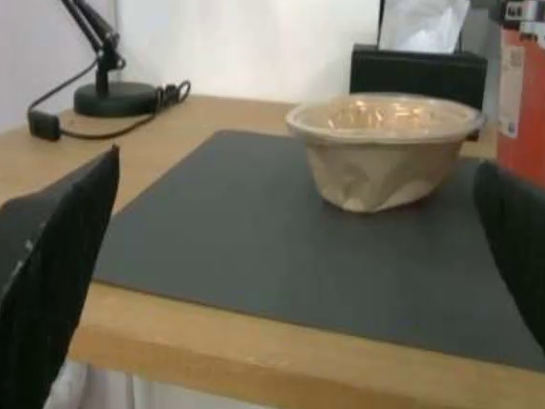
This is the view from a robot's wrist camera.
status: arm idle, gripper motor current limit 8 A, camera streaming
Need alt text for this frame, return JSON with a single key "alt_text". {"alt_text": "A beige bowl on a dark mat on a wooden table, with a black lamp base and a tissue box behind it, seen between two dark gripper fingers."}
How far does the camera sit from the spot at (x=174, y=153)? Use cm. 59.0
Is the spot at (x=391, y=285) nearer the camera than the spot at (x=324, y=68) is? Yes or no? yes
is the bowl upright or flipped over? The bowl is upright.
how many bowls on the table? There is one bowl on the table.
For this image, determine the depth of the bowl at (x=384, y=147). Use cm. 40.2
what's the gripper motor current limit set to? The gripper motor current limit is 8 A.
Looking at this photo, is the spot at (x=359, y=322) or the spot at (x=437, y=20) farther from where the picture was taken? spot at (x=437, y=20)
